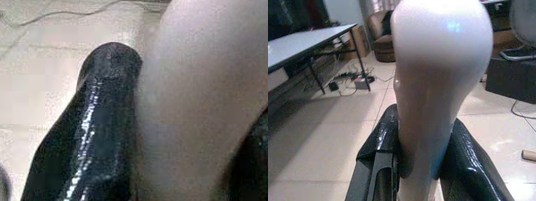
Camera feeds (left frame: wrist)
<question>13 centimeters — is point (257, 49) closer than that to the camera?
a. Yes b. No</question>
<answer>a. Yes</answer>
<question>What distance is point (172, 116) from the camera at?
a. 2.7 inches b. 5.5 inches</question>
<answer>a. 2.7 inches</answer>
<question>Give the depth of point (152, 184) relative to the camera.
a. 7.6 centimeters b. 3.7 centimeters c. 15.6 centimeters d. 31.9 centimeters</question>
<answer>a. 7.6 centimeters</answer>
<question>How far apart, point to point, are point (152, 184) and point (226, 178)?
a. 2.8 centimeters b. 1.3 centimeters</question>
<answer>b. 1.3 centimeters</answer>
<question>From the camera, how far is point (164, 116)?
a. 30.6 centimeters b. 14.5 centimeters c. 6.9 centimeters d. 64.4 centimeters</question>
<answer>c. 6.9 centimeters</answer>
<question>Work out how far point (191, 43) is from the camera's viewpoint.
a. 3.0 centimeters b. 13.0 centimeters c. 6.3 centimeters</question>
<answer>c. 6.3 centimeters</answer>
